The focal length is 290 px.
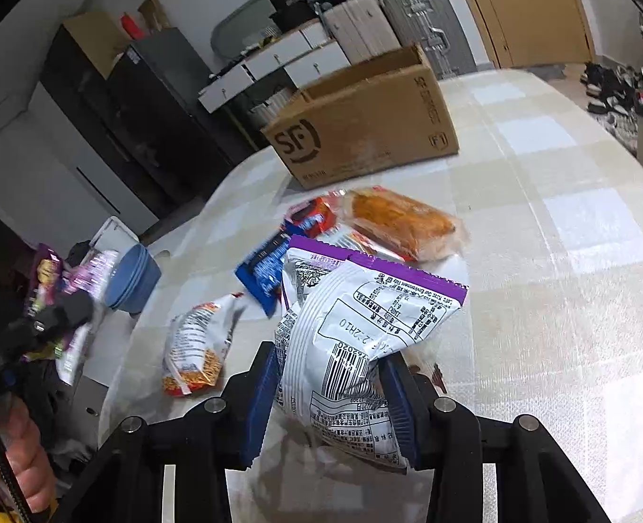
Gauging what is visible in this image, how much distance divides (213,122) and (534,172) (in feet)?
8.24

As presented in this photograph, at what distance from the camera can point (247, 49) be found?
176.8 centimetres

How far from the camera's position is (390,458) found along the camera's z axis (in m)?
0.10

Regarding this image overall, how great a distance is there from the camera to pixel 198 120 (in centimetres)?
206.9

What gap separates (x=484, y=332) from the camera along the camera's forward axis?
0.17 meters

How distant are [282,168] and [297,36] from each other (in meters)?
1.58

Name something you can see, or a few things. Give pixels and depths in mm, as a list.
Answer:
- white purple-edged packet (353,344): 106 mm

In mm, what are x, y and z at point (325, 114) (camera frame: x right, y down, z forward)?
(4, -176, 316)

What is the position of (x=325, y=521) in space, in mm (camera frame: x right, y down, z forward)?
(1, 173, 136)

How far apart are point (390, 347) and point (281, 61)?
2.10 meters

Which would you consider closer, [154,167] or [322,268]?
[322,268]

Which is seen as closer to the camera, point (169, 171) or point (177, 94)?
point (177, 94)

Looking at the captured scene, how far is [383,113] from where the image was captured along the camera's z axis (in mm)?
295

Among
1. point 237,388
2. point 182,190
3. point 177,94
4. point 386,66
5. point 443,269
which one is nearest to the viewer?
point 237,388

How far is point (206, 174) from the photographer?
2520 millimetres

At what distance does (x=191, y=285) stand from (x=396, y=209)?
0.35 meters

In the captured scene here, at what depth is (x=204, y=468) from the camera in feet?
0.17

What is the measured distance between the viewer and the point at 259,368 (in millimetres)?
96
